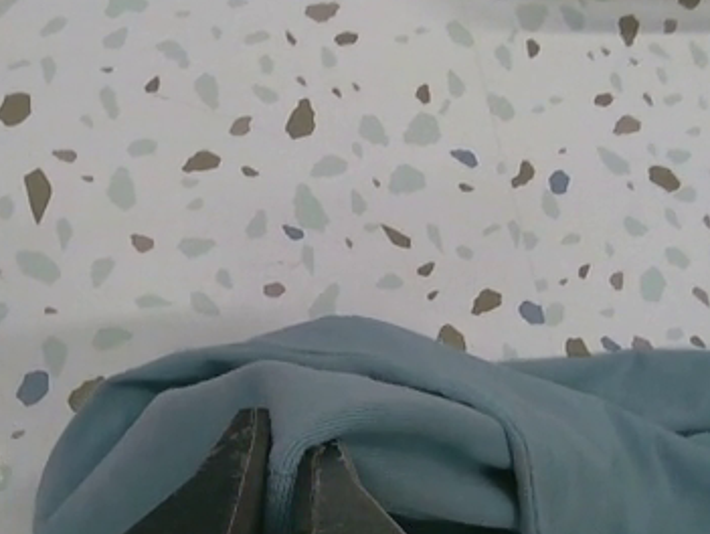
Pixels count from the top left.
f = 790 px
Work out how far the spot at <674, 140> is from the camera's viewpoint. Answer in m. 0.48 m or so.
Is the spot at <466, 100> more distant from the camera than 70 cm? no
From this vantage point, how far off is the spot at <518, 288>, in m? About 0.42 m from the camera.
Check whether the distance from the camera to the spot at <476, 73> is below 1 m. yes
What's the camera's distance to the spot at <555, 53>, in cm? Looks like 48 cm.
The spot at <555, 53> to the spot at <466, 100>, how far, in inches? Best guess: 3 in.
